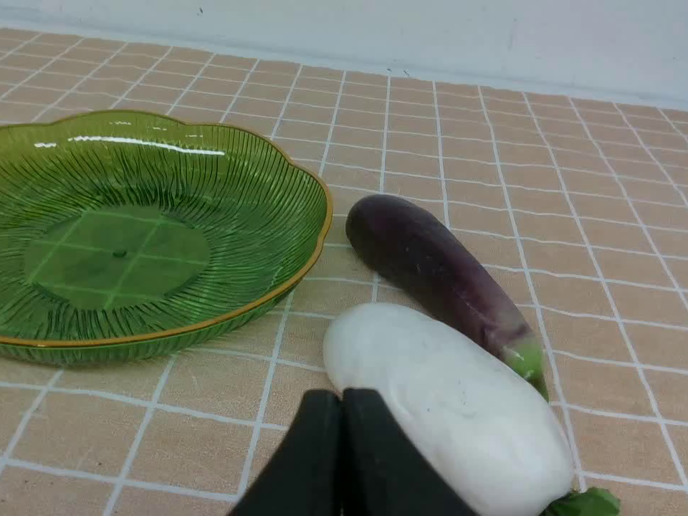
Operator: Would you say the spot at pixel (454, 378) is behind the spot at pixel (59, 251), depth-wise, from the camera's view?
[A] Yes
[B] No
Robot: [B] No
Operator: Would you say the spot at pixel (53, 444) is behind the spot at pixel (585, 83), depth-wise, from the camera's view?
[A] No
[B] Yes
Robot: [A] No
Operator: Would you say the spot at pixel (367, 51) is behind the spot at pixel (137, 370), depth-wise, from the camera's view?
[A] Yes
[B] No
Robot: [A] Yes
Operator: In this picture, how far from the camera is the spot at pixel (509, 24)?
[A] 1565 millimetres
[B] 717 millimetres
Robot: [B] 717 millimetres
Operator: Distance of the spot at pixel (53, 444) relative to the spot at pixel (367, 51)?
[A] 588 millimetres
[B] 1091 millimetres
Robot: [A] 588 millimetres
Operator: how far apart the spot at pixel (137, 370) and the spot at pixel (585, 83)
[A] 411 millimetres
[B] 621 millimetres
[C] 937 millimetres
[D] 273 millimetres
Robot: [B] 621 millimetres
